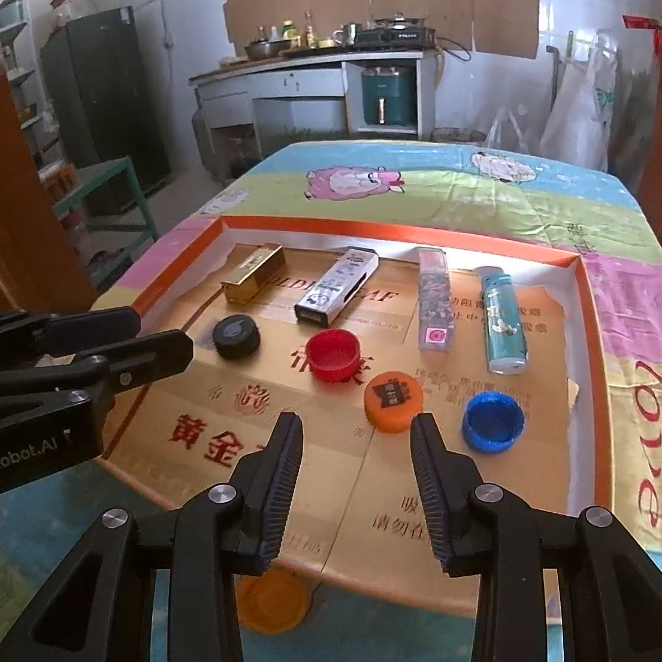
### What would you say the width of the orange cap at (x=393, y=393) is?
29 mm

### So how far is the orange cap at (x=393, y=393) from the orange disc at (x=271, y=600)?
114 mm

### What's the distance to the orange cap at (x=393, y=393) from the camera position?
180 mm

